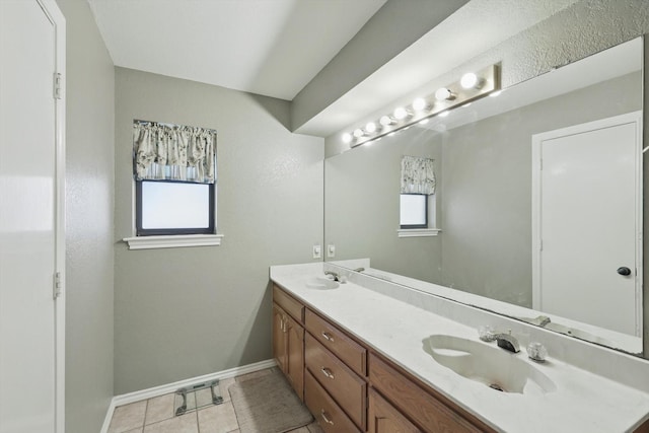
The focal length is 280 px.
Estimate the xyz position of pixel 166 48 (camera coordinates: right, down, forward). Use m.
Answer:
(-1.06, -1.14, 1.90)

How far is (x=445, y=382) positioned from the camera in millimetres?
938

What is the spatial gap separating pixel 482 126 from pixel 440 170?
331 millimetres

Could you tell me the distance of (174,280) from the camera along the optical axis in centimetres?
229

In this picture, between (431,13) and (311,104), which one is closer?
(431,13)

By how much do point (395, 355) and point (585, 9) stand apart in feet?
4.79

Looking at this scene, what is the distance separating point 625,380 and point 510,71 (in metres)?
1.25

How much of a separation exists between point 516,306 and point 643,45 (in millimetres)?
1055

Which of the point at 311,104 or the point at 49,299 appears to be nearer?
the point at 49,299

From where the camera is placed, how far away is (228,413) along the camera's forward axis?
2.00 m

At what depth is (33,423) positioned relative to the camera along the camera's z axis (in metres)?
0.92

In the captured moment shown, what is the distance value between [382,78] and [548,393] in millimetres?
1611

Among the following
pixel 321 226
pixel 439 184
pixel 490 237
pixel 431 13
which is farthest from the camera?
pixel 321 226

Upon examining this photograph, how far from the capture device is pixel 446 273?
1678mm

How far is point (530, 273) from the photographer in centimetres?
127

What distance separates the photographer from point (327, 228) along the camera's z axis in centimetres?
281

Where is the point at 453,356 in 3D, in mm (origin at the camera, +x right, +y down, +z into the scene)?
(581, 629, 1266)

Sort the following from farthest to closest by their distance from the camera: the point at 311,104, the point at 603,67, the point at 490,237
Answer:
the point at 311,104 → the point at 490,237 → the point at 603,67

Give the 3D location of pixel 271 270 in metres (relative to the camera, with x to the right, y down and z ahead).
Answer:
(-0.49, 0.50, 2.61)

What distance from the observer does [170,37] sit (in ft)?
5.88

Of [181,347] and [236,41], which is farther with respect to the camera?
[181,347]

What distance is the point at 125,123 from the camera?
2.12 m

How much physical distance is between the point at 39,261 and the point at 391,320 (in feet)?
4.98
